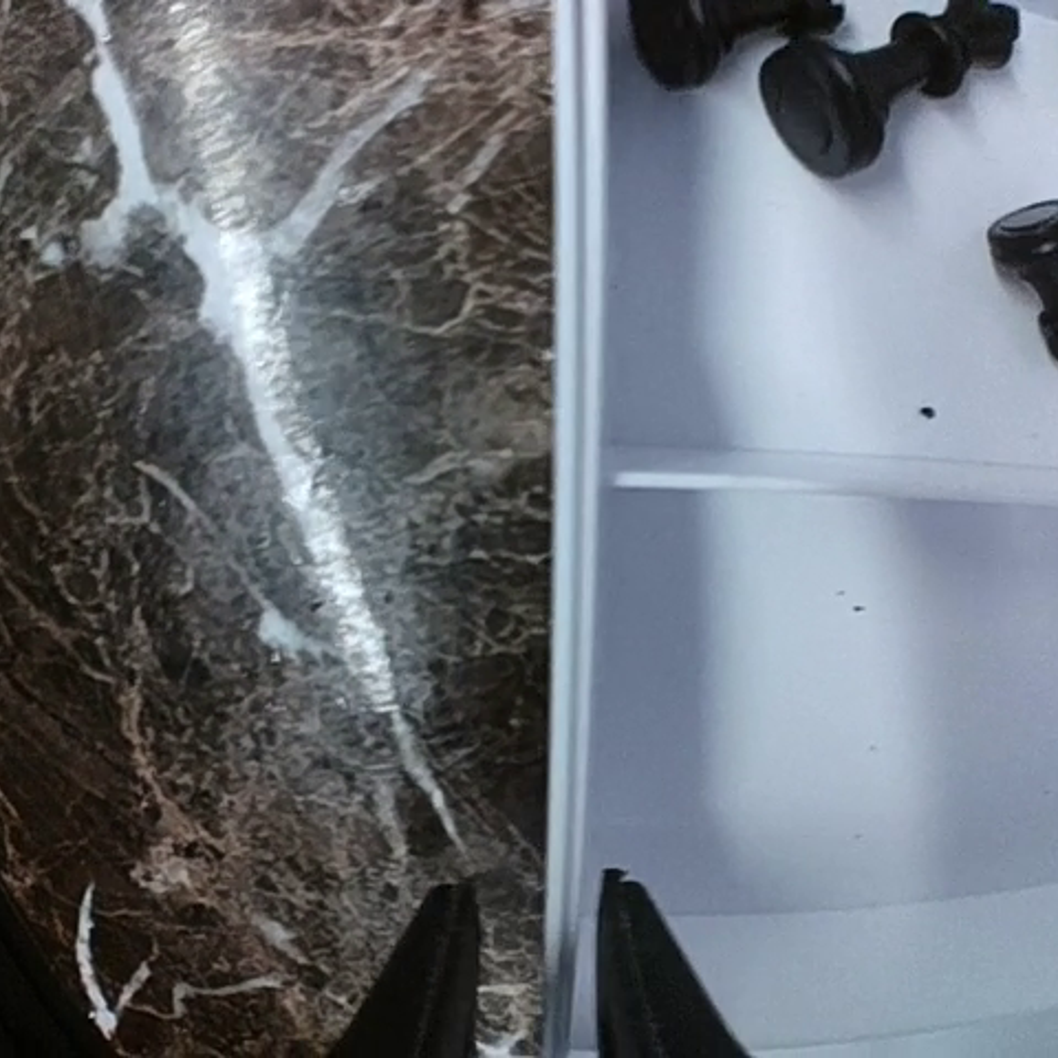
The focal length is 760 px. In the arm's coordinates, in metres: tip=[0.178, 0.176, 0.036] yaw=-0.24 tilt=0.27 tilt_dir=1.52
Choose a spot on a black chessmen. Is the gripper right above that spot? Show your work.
Black chessmen: at (827, 98)
Spot straight below the gripper: (547, 813)
Offset right in the image: about 0.037 m
Offset up in the image: about 0.108 m
Image right, in the arm's axes = (cos(yaw), sin(yaw)) = (cos(-0.24), sin(-0.24)) = (0.971, -0.238)
Image up, in the arm's axes = (-sin(yaw), cos(yaw)) = (0.238, 0.971)
Move = offset right * image right + offset up * image up = 0.037 * (0.971, -0.238) + 0.108 * (0.238, 0.971) = (0.062, 0.096) m
Goal = tip + move = (0.178, 0.176) + (0.062, 0.096) = (0.240, 0.272) m
Distance to move = sqrt(0.062^2 + 0.096^2) = 0.114 m
Lined up (within 0.02 m)? 0.114 >= 0.02, so no
